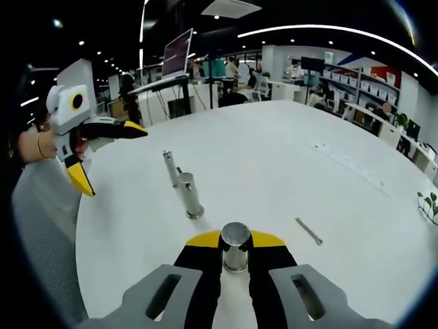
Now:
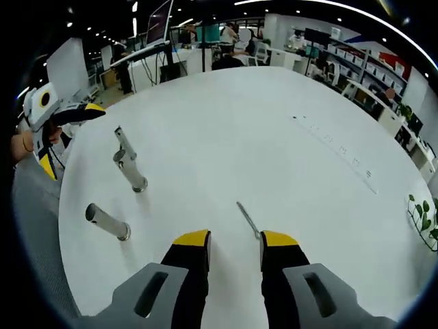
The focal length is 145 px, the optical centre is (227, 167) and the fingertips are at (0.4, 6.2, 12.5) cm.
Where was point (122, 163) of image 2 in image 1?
[190, 186]
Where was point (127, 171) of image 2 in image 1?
[190, 195]
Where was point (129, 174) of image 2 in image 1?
[190, 198]
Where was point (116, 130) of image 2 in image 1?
[165, 154]
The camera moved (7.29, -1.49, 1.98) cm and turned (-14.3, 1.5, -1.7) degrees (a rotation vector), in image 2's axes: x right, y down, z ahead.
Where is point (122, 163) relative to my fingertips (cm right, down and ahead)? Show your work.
Same point in image 1: (190, 186)
Lens distortion: too large to triangulate
Estimated depth: about 13.2 cm
Right of the camera: about -11.8 cm
Down from the camera: about -0.5 cm
Offset = (right, down, depth) - fingertips = (-11.8, -0.5, 13.2) - (0.4, 6.2, 12.5) = (-12.2, -6.7, 0.7) cm
Between the fingers? no
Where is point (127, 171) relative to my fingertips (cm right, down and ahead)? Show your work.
Same point in image 1: (190, 195)
Lens distortion: too large to triangulate
Estimated depth: about 14.3 cm
Right of the camera: about -12.0 cm
Down from the camera: about 0.5 cm
Offset = (right, down, depth) - fingertips = (-12.0, 0.5, 14.3) - (0.4, 6.2, 12.5) = (-12.4, -5.7, 1.8) cm
Between the fingers? no
